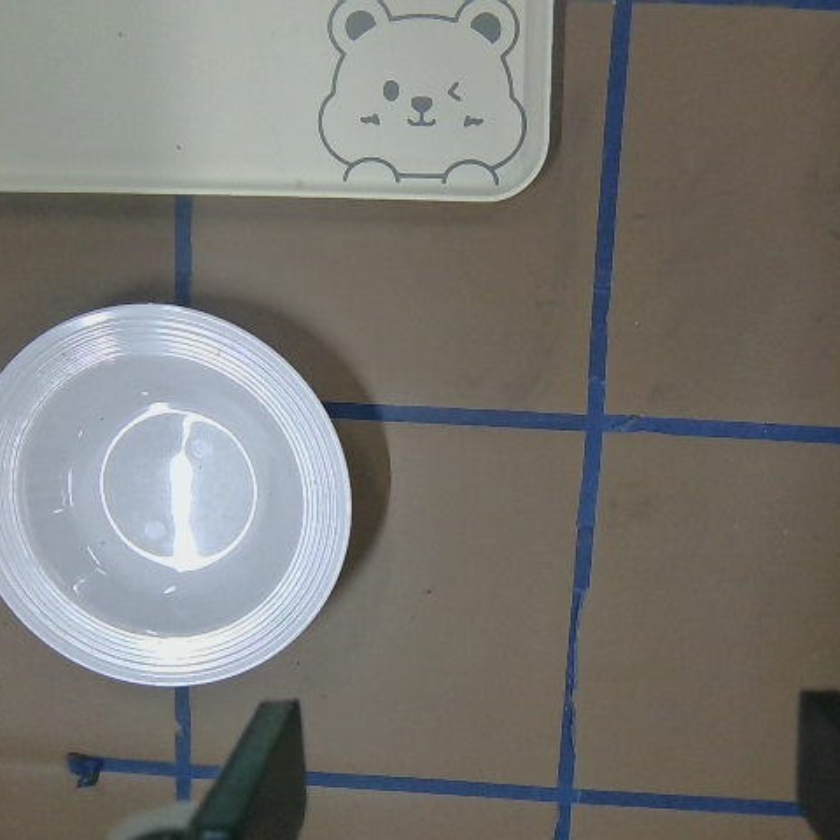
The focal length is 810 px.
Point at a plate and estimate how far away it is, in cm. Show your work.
Position in the image: (156, 480)
Edge pixels: (158, 305), (158, 685)
Size in pixels = 685 - 305 = 380 px
Physical size: about 22.4 cm
Depth = focal length * physical size / size in pixels = 810 * 22.4 / 380 = 47.7 cm
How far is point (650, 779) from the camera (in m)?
0.514
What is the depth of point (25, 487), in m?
0.471
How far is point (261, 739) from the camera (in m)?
0.130
